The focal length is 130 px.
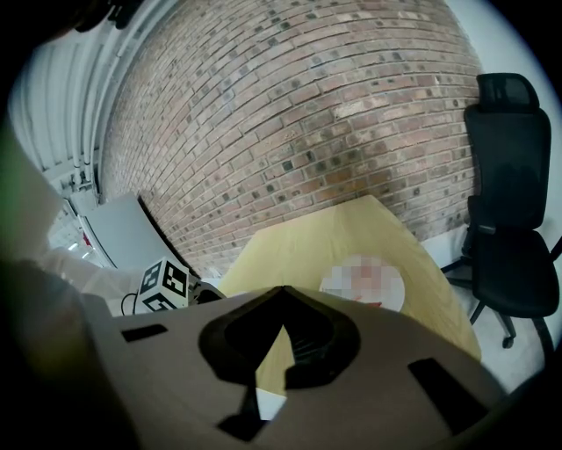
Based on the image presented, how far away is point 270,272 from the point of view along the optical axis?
1.248ft

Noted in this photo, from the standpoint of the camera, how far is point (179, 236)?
1009 mm

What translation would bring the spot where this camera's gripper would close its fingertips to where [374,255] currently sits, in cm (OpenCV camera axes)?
(21.6, 2.5, 15.2)

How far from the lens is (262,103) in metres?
0.431

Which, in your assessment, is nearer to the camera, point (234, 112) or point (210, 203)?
point (234, 112)

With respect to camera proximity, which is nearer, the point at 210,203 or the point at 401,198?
the point at 401,198

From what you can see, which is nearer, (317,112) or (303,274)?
(303,274)

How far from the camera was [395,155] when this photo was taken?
1.345 feet

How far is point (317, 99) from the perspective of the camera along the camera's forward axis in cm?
38.8

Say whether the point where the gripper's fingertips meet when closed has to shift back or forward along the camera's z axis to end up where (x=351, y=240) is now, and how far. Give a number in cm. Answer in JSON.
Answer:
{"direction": "forward", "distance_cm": 23.3}

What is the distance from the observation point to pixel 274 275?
36.0cm

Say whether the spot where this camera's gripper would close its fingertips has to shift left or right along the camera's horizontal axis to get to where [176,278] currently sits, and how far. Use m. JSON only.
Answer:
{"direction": "left", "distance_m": 0.171}

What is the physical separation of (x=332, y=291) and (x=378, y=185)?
1.660 feet

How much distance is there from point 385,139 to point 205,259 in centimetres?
146.3

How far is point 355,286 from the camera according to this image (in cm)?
22.0

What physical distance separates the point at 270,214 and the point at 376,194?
52.2cm

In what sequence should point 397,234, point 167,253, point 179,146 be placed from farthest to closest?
point 167,253 > point 179,146 > point 397,234

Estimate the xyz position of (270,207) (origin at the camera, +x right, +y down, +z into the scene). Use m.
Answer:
(-0.056, -0.066, 0.665)

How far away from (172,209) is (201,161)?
0.541 m

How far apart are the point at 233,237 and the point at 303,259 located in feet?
1.989

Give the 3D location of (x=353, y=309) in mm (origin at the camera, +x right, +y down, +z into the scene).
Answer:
(41, 51, 62)

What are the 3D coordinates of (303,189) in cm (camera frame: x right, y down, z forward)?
(9.7, -14.2, 58.1)

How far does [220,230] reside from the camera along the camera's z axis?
0.831 metres

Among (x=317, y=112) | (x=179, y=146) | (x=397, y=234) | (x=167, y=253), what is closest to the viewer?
(x=397, y=234)

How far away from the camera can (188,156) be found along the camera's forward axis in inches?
24.12

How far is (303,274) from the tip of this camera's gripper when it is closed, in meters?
0.234

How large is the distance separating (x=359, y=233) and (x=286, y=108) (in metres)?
0.526
